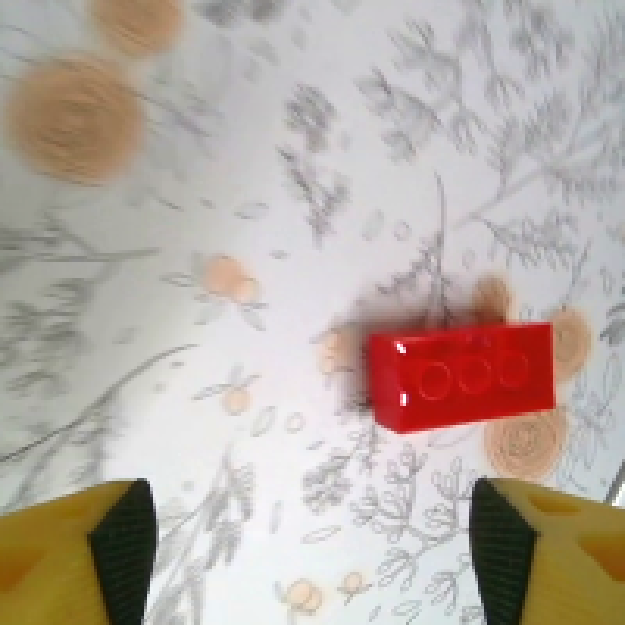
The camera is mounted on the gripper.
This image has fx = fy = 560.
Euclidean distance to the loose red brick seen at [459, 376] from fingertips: 11.0cm
